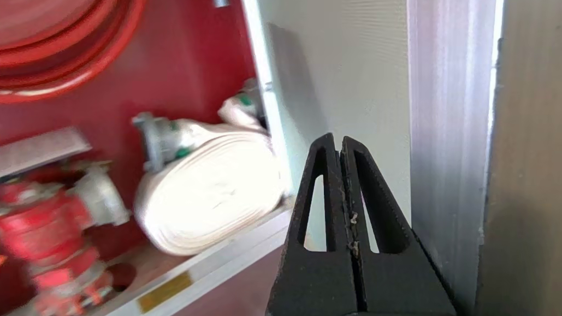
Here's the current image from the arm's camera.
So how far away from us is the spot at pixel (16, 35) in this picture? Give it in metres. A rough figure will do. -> 0.44
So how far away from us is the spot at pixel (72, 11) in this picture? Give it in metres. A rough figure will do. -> 0.46
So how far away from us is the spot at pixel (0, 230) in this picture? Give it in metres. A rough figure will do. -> 0.54
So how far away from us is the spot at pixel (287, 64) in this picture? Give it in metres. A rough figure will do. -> 0.55
